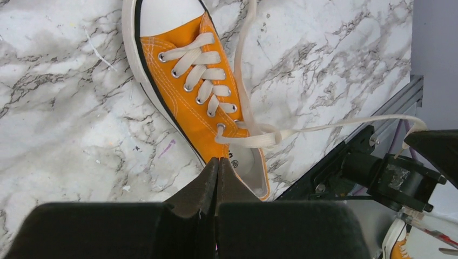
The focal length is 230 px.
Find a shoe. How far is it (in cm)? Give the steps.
Pixel: (393, 246)
Edge pixels: (384, 238), (406, 238)
Apparent size = 406 − 384 = 22 px
Actual size ≈ 7.0 cm
Depth = focal length × actual size / apparent size = 230 × 7.0 / 22 = 73.2 cm
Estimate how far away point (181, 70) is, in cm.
20.8
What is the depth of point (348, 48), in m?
0.395
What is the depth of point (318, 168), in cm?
44.6
